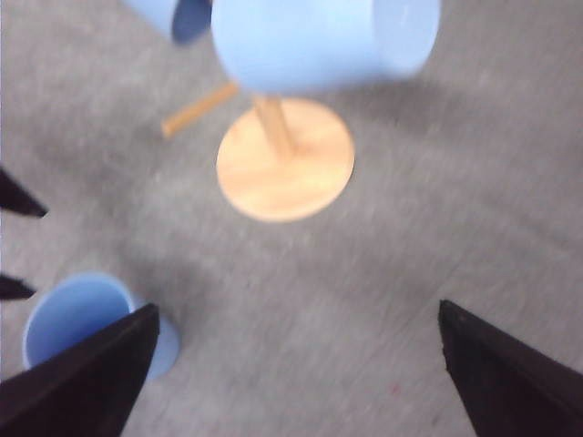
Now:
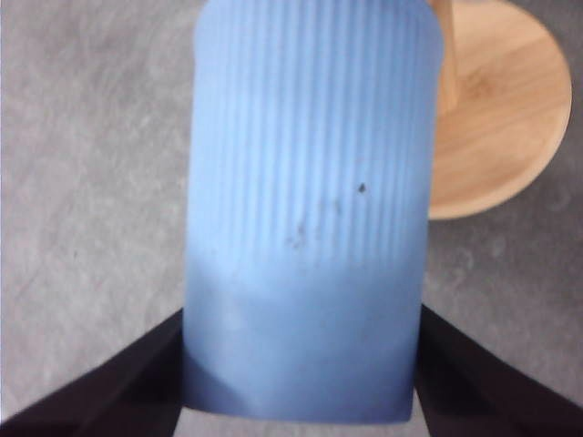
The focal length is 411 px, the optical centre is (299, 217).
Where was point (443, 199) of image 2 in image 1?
[279, 209]
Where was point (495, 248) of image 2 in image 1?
[304, 239]
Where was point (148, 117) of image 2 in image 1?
[86, 138]
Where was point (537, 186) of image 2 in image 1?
[331, 207]
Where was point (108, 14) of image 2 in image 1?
[66, 63]
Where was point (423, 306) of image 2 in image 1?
on the gripper
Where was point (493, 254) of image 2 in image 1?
[303, 242]
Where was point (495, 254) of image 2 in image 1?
[304, 242]
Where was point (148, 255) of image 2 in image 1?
[66, 235]
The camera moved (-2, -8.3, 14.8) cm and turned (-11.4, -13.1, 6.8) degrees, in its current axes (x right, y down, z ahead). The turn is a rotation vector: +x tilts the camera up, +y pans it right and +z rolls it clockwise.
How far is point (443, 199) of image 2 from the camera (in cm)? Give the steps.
Match in image 1: (279, 209)
Lens distortion: small
With the camera's turn undone = (279, 209) rotated by (11.4, 13.1, -6.8) degrees = (369, 122)
Disparity in y = 122 - 199 = -77 px
Pixels from centre = 122 - 217 = -95 px
Depth = (focal length · move down - pixels from centre · move ahead) / disparity = (411 · (-8.3) - (-95) · 14.8) / (-77) = (-3411.3 - (-1406)) / (-77) = -2005.3 / (-77) = 26.0 cm
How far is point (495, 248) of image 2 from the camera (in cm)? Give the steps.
Match in image 1: (304, 239)
Lens distortion: small
With the camera's turn undone = (304, 239) rotated by (11.4, 13.1, -6.8) degrees = (398, 149)
Disparity in y = 149 - 248 = -99 px
Pixels from centre = 149 - 217 = -68 px
Depth = (focal length · move down - pixels from centre · move ahead) / disparity = (411 · (-8.3) - (-68) · 14.8) / (-99) = (-3411.3 - (-1006.4)) / (-99) = -2404.9 / (-99) = 24.3 cm
